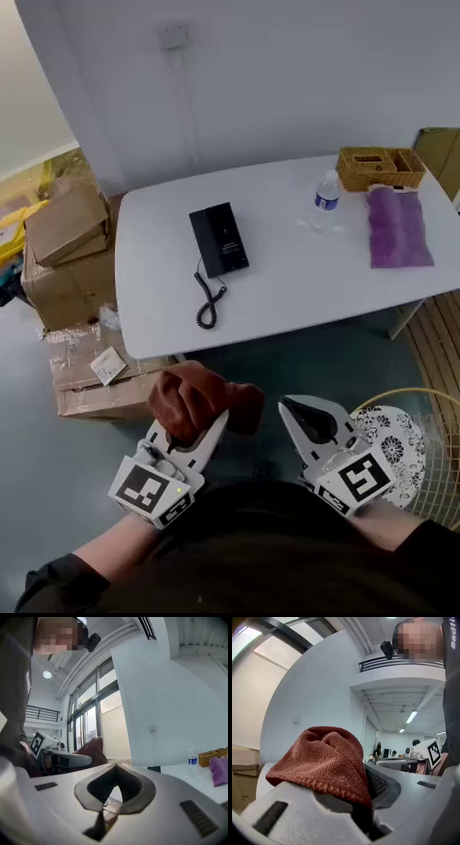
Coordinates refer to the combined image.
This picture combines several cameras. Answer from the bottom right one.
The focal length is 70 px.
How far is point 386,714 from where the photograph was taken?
8.699ft

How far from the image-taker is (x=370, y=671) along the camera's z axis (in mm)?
1141

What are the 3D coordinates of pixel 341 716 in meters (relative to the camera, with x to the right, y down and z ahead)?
(-0.104, -0.279, 1.327)

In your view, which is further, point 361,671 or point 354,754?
point 361,671

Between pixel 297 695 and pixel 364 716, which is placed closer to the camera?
pixel 297 695

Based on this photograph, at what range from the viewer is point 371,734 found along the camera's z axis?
3379mm

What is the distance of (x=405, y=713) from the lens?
206.4 centimetres

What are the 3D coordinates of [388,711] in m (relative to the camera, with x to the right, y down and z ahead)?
(1.733, -0.819, 2.341)

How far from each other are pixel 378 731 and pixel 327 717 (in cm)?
412.5

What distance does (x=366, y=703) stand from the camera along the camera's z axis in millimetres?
2168

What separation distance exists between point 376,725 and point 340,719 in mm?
2999

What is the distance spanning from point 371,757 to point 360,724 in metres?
2.268

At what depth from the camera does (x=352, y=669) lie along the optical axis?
1415 mm

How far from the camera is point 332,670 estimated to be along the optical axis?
38.67 inches

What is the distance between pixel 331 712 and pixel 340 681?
0.696 m

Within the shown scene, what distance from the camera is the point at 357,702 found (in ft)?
5.818
